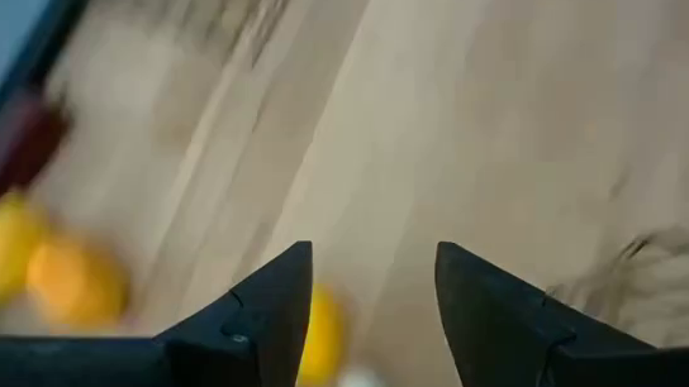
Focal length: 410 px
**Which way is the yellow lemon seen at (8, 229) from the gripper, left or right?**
Left.

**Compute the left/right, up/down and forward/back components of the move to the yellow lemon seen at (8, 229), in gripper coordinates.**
Left: 24.1 cm, down: 6.7 cm and forward: 16.1 cm.

